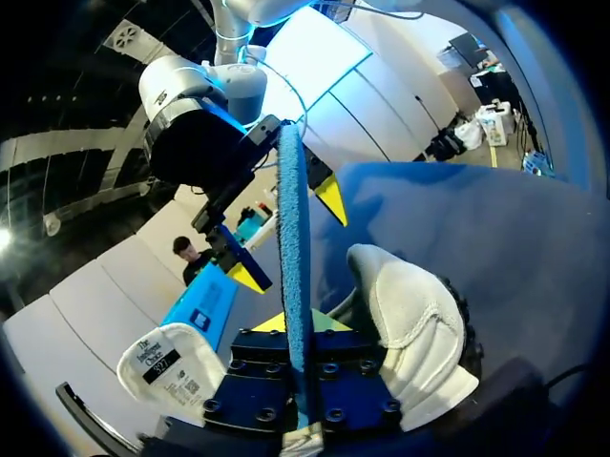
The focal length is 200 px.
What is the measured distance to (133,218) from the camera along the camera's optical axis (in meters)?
3.95

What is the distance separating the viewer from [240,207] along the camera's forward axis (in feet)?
7.01

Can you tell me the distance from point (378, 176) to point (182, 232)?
2.70 meters

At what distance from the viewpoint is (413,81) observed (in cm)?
163.8

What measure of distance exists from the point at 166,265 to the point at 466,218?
2816 mm

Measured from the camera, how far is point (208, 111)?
112mm

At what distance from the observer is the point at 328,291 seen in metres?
0.29

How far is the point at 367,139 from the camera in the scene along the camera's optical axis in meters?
1.93

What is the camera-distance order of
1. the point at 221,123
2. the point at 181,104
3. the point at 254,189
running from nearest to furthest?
the point at 181,104
the point at 221,123
the point at 254,189

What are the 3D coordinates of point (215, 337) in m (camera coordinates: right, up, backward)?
(-0.234, -0.283, -0.434)

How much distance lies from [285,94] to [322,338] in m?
1.81

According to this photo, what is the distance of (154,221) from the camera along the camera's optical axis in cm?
219.4

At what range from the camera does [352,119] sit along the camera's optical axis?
1.85m

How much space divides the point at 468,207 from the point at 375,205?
0.693 feet

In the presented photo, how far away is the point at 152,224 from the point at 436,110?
396.3 centimetres

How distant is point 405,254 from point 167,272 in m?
2.71

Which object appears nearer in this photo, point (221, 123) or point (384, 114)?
point (221, 123)

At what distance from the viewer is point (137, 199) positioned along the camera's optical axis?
4.20 meters

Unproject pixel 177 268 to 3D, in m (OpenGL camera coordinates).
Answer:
(-1.664, -0.514, -2.214)

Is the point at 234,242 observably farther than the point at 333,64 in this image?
No

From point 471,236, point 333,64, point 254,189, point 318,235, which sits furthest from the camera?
point 254,189

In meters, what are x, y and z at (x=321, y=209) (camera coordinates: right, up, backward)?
(0.052, 0.062, -0.651)

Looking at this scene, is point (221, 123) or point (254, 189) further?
point (254, 189)
